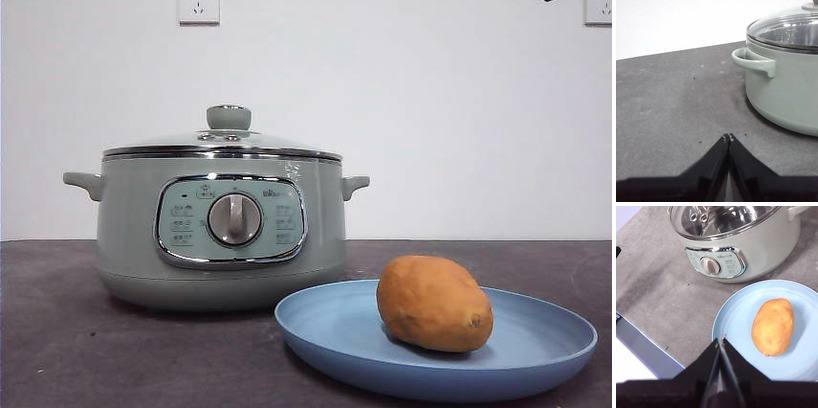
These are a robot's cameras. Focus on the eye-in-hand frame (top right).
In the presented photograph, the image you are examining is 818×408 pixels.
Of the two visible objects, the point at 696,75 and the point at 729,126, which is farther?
the point at 696,75

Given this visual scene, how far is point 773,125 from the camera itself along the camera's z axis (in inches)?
12.38

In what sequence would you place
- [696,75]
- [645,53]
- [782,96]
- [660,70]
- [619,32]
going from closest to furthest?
[782,96]
[696,75]
[660,70]
[619,32]
[645,53]

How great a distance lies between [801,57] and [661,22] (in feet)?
2.05

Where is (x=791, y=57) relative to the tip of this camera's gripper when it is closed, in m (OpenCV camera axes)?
(0.080, -0.078, 0.088)

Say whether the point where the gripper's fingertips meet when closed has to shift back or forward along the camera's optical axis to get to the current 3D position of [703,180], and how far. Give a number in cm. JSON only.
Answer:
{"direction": "back", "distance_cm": 7.1}

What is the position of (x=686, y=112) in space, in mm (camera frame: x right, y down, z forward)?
(-61, 22, 384)

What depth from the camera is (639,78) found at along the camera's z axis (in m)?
0.57

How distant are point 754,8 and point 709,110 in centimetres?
53.5

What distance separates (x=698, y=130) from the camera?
0.33 meters

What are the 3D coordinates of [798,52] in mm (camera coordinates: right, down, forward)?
(93, -55, 214)

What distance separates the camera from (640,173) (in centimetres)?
27.1

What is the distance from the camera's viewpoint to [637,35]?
2.375 feet

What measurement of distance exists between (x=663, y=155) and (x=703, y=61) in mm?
390

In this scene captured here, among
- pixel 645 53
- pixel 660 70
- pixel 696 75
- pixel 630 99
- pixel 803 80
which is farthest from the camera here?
pixel 645 53

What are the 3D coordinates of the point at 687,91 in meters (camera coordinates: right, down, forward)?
(-0.070, -0.021, 0.456)

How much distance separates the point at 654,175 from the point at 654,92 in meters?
0.26

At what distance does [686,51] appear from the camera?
0.73m

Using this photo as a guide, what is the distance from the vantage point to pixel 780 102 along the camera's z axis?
0.849 ft

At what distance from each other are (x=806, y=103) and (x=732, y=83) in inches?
9.60

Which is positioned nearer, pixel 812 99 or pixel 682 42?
pixel 812 99

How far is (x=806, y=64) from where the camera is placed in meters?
0.21

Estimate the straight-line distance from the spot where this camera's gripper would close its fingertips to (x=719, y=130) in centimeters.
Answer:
19.2

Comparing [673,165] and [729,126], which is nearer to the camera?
[673,165]

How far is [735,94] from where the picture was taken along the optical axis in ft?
1.36

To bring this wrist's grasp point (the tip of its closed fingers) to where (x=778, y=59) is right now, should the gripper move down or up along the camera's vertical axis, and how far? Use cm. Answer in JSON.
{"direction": "up", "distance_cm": 7.8}

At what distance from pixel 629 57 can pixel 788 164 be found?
713 millimetres
